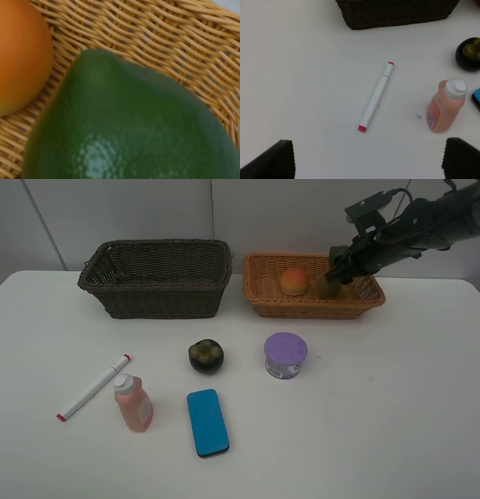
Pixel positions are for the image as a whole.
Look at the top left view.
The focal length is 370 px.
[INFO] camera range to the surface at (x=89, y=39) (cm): 22.6
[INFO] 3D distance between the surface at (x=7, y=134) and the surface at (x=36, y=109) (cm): 2.2
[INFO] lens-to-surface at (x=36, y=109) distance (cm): 22.1
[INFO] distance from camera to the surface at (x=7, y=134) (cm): 21.4
